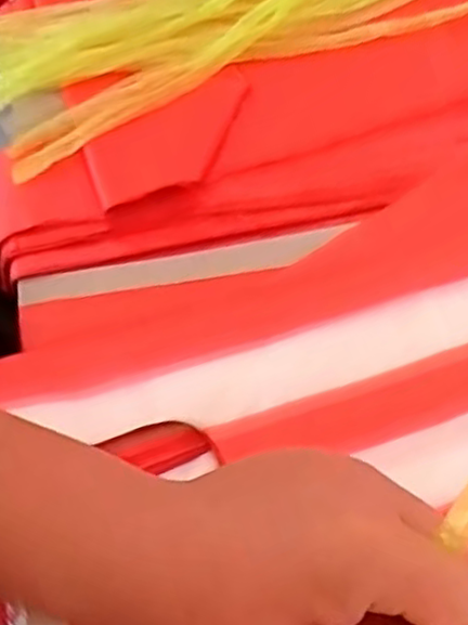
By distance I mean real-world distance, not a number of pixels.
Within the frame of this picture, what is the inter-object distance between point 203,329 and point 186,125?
0.499 feet

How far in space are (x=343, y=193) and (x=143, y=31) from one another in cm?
16.6

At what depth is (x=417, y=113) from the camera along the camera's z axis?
475mm

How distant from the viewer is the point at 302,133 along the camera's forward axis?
46.8 cm

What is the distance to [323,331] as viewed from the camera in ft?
1.210

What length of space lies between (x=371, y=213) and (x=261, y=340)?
125 mm

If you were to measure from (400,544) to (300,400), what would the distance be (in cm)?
13.4

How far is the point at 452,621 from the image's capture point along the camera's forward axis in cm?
21.9

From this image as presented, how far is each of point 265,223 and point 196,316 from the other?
0.093 metres

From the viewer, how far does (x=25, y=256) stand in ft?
1.465

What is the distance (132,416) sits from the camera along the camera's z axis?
0.349 metres

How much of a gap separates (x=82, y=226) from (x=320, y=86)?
0.594 ft

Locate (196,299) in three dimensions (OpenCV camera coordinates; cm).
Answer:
(-2.0, -0.6, 40.3)

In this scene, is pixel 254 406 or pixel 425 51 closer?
pixel 254 406

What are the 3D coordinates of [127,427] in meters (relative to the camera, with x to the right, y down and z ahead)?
(-0.049, 0.054, 0.346)

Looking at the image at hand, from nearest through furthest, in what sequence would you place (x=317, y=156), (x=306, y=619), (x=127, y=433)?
(x=306, y=619) < (x=127, y=433) < (x=317, y=156)

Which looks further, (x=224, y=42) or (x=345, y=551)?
(x=224, y=42)

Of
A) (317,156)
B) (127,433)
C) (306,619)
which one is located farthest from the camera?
(317,156)

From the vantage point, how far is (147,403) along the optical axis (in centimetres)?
35.3

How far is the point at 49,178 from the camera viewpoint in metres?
0.460

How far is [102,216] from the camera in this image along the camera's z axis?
0.444m

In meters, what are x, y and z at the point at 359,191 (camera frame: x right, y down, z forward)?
(0.078, -0.074, 0.451)

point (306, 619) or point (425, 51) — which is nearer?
point (306, 619)
